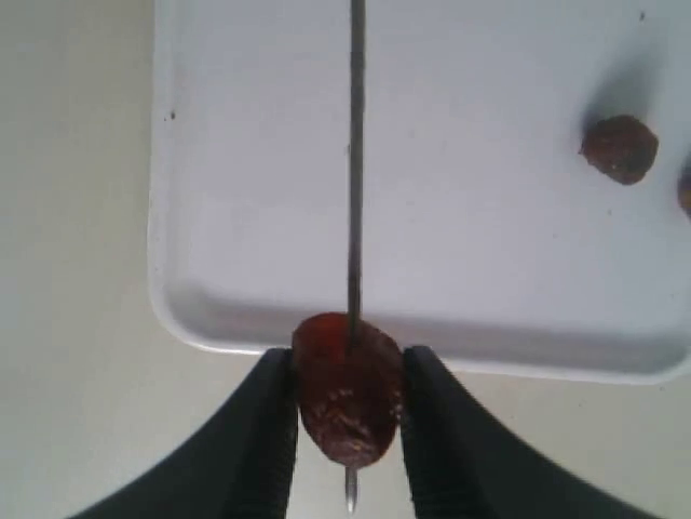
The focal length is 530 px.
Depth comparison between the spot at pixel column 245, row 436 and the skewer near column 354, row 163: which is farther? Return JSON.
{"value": "skewer near column 354, row 163"}
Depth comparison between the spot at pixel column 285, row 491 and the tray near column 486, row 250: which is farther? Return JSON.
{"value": "tray near column 486, row 250"}
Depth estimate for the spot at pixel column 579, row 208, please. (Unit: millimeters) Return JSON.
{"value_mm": 236}
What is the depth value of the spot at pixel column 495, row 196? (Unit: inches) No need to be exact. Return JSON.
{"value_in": 9}
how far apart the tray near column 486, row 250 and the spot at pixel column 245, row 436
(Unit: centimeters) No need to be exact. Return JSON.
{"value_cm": 18}
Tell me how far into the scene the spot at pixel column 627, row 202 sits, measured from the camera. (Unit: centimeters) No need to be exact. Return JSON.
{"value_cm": 24}
